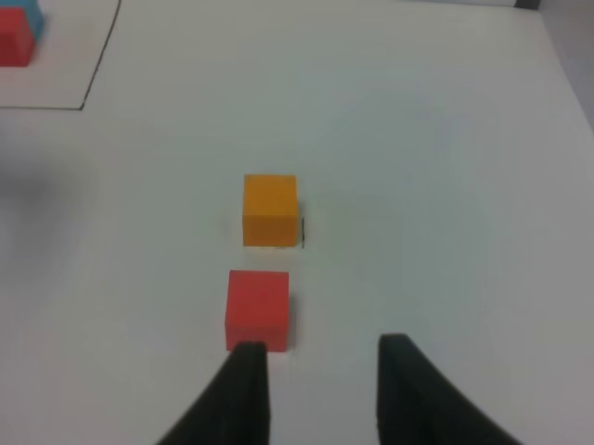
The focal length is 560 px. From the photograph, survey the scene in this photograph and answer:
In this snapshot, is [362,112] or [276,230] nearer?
[276,230]

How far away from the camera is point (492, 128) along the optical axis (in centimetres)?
53.6

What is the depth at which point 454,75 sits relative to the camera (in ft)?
1.920

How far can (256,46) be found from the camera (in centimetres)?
60.0

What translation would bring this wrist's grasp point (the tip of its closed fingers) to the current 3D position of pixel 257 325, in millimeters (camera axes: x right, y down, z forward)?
(-28, 32, 234)

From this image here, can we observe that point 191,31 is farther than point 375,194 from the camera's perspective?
Yes

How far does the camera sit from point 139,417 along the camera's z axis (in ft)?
1.134

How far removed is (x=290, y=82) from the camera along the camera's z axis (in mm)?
564

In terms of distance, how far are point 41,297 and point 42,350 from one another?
0.043 metres

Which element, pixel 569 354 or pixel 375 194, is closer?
pixel 569 354

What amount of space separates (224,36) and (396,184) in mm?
267

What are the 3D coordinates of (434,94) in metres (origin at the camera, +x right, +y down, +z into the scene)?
(0.140, -0.133, 0.564)

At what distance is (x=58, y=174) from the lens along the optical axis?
0.469m

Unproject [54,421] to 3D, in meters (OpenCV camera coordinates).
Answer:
(-0.145, 0.118, 0.342)

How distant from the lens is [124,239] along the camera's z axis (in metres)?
0.431

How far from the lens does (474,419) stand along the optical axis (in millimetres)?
84

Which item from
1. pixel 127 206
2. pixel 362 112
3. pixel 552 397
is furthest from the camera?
pixel 362 112

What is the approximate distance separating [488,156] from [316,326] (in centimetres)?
24.1

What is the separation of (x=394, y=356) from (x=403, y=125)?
1.482 feet

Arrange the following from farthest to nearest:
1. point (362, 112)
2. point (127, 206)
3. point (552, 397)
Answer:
point (362, 112) → point (127, 206) → point (552, 397)

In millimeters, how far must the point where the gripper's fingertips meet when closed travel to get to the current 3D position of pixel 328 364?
263

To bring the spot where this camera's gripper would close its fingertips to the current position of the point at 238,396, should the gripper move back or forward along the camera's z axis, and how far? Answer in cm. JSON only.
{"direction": "back", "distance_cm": 2.8}

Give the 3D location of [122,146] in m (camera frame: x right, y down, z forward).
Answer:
(-0.152, -0.070, 0.494)

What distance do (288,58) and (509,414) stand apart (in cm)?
40.2

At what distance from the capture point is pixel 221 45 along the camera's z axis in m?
0.598

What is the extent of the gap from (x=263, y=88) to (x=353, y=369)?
30.4 centimetres

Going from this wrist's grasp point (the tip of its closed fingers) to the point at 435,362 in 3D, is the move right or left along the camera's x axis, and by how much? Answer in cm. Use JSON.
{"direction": "right", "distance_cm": 9.0}
